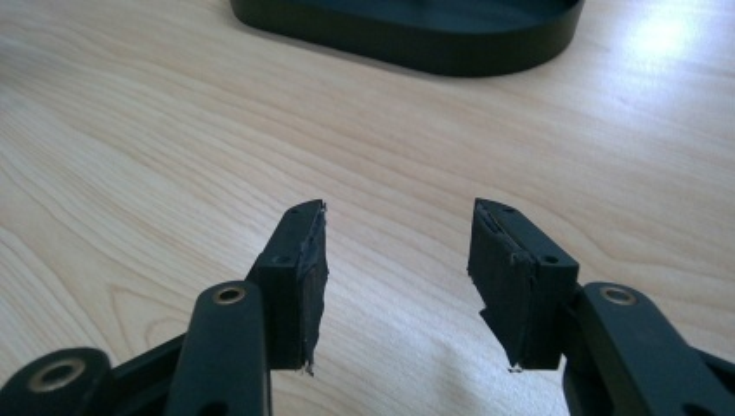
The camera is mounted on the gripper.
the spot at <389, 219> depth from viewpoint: 17.6 centimeters
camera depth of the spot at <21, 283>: 17.1 centimeters
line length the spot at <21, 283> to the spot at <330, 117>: 17.2 centimeters
